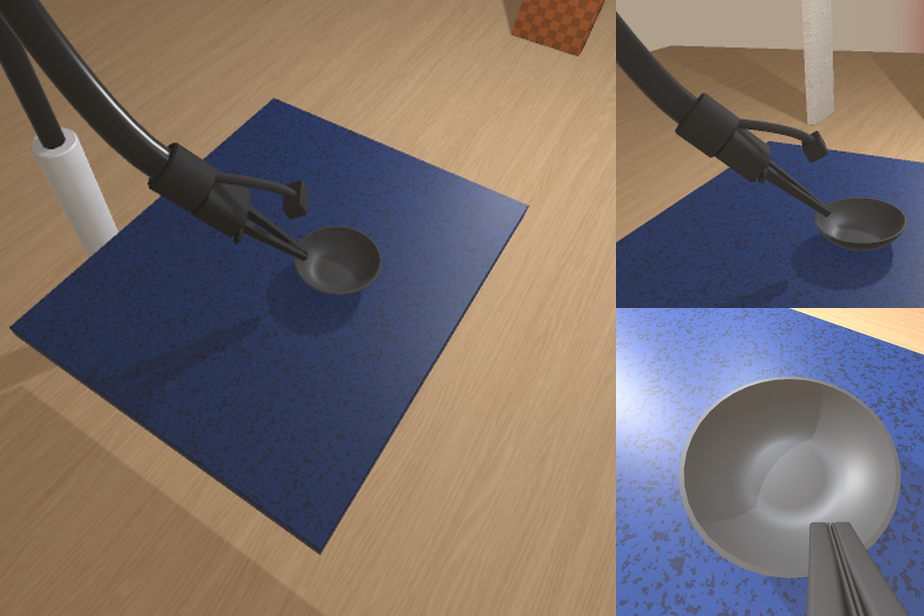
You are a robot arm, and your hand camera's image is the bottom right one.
At what distance from the camera does the bowl at 787,472 appear, in meters? Format: JSON
=> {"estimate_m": 0.156}
Please tell me whether pixel 781,471 or pixel 718,357 is farther from the camera. Format: JSON
=> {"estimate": "pixel 718,357"}
At what distance from the camera does pixel 800,445 appear, in meters? Format: JSON
=> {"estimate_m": 0.166}
